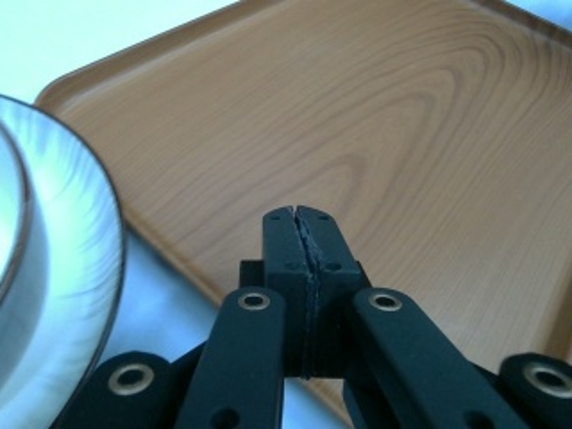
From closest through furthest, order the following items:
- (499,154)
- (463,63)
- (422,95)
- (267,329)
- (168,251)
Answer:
(267,329) → (168,251) → (499,154) → (422,95) → (463,63)

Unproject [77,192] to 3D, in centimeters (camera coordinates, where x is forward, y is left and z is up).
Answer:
(15.3, 8.6, 0.9)

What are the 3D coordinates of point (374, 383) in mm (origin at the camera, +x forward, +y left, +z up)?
(67, -15, -29)

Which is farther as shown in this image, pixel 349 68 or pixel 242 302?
pixel 349 68

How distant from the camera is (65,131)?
15.6cm

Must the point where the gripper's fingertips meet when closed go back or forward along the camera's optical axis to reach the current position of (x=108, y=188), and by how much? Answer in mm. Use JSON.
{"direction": "forward", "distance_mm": 31}

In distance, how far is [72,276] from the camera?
14.2 cm

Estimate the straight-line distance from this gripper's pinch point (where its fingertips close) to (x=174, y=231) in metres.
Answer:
0.076

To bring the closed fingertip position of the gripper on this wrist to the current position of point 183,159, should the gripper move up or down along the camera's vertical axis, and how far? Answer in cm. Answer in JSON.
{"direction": "up", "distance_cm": 3.4}

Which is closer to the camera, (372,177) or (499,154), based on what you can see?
(372,177)

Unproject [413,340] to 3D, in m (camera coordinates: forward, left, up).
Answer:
(0.063, -0.020, -0.020)

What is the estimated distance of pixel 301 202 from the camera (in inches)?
7.52

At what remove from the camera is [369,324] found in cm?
6.7

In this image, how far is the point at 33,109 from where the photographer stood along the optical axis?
15.9cm

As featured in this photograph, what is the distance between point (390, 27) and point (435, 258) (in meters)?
0.211

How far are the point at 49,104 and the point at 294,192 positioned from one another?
13.6 centimetres

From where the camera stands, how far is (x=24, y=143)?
160 millimetres

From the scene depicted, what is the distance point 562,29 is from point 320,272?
0.388m

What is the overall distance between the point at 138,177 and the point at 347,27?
209mm

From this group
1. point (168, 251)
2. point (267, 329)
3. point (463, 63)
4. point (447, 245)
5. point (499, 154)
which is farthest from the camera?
point (463, 63)

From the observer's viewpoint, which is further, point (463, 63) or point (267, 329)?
point (463, 63)

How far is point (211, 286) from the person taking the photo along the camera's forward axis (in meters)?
0.156

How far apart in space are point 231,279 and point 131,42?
0.604 ft

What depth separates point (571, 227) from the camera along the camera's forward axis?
217mm

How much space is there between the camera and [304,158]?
20.9cm

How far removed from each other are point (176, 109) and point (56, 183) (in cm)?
8.1

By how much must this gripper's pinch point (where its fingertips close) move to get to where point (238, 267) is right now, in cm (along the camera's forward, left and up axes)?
(5.1, 2.3, -1.6)
